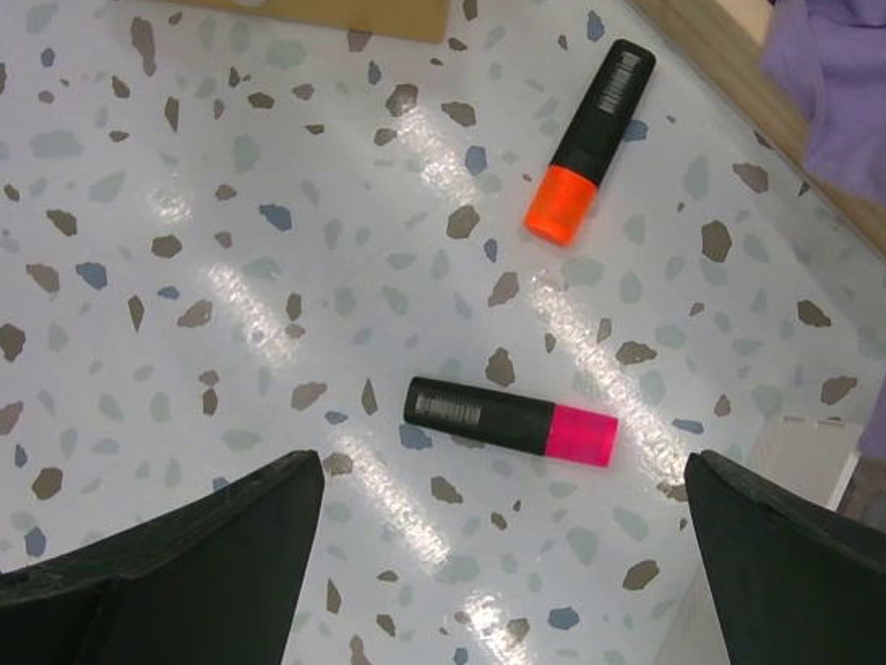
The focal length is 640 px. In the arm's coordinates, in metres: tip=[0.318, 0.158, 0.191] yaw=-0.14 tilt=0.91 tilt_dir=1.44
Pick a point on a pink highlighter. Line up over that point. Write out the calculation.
Pink highlighter: at (498, 419)
Where the gripper would land: (510, 437)
Gap right in the picture: about -0.005 m
Gap up in the picture: about 0.009 m
Picture right, in the arm's axes = (cos(yaw), sin(yaw)) = (cos(-0.14), sin(-0.14)) = (0.990, -0.140)
Picture up, in the arm's axes = (-sin(yaw), cos(yaw)) = (0.140, 0.990)
Move = gap right * picture right + gap up * picture up = -0.005 * (0.990, -0.140) + 0.009 * (0.140, 0.990) = (-0.004, 0.010) m
New position = tip + move = (0.318, 0.158) + (-0.004, 0.010) = (0.314, 0.168) m
Distance to move = sqrt((-0.004)^2 + 0.010^2) = 0.011 m
Lined up before the move (within 0.02 m)? 0.011 < 0.02, so yes
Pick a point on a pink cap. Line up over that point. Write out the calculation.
Pink cap: at (581, 437)
Where the gripper would land: (510, 437)
Gap right in the picture: about 0.034 m
Gap up in the picture: about 0.000 m
Picture right, in the arm's axes = (cos(yaw), sin(yaw)) = (cos(-0.14), sin(-0.14)) = (0.990, -0.140)
Picture up, in the arm's axes = (-sin(yaw), cos(yaw)) = (0.140, 0.990)
Move = gap right * picture right + gap up * picture up = 0.034 * (0.990, -0.140) + 0.000 * (0.140, 0.990) = (0.034, -0.005) m
New position = tip + move = (0.318, 0.158) + (0.034, -0.005) = (0.352, 0.153) m
Distance to move = sqrt(0.034^2 + (-0.005)^2) = 0.034 m
Lined up before the move (within 0.02 m)? 0.034 >= 0.02, so no
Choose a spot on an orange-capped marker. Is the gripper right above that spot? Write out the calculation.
Orange-capped marker: at (563, 200)
Where the gripper would land: (510, 437)
Gap right in the picture: about 0.026 m
Gap up in the picture: about 0.116 m
Picture right, in the arm's axes = (cos(yaw), sin(yaw)) = (cos(-0.14), sin(-0.14)) = (0.990, -0.140)
Picture up, in the arm's axes = (-sin(yaw), cos(yaw)) = (0.140, 0.990)
Move = gap right * picture right + gap up * picture up = 0.026 * (0.990, -0.140) + 0.116 * (0.140, 0.990) = (0.042, 0.111) m
New position = tip + move = (0.318, 0.158) + (0.042, 0.111) = (0.360, 0.269) m
Distance to move = sqrt(0.042^2 + 0.111^2) = 0.119 m
Lined up (within 0.02 m)? 0.119 >= 0.02, so no
